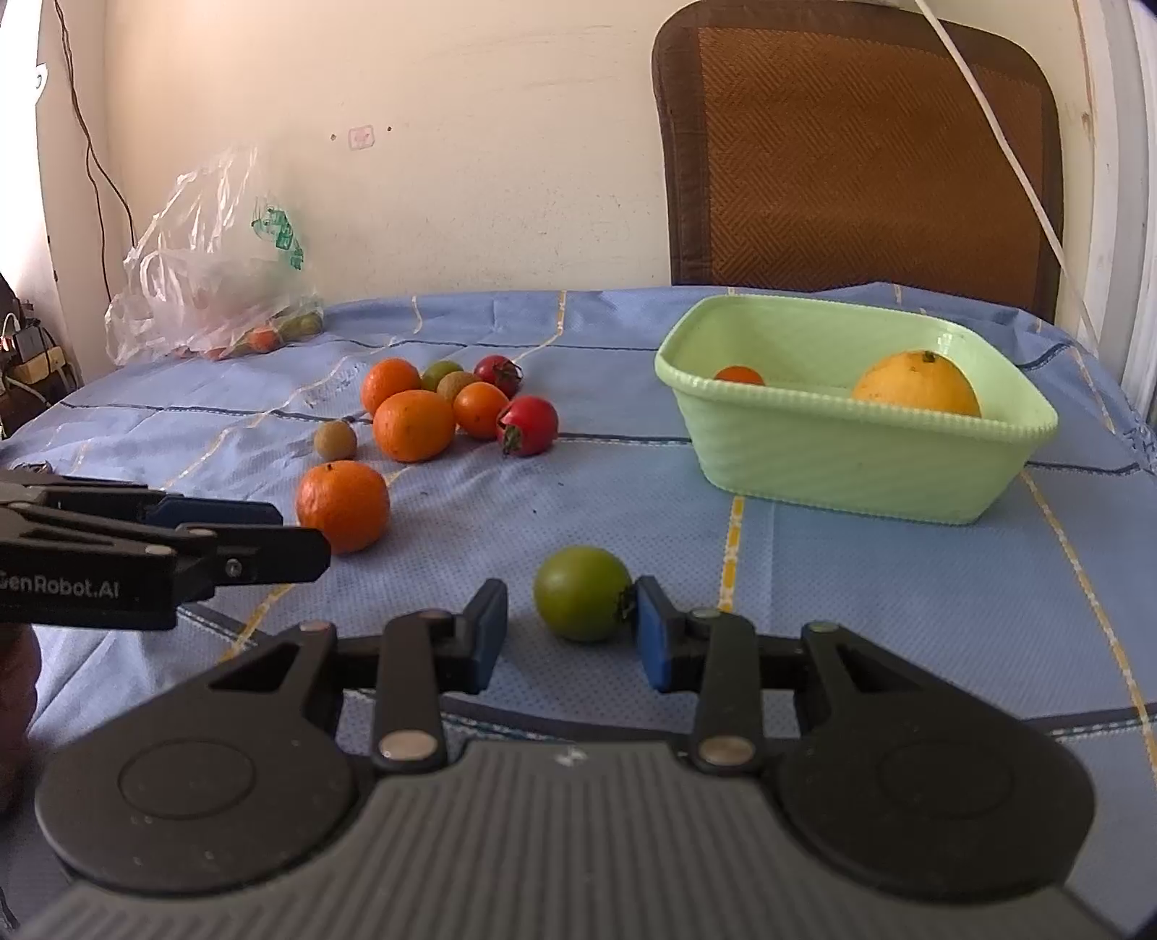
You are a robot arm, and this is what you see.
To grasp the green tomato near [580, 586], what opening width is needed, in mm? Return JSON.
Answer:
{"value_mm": 23}
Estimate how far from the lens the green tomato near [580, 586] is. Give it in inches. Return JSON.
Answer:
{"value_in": 5.3}
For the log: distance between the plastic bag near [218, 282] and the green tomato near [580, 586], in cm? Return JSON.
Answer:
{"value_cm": 54.5}
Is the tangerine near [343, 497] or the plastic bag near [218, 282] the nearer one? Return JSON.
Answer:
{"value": "tangerine"}
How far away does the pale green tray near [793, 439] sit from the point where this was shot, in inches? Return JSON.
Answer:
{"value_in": 7.1}
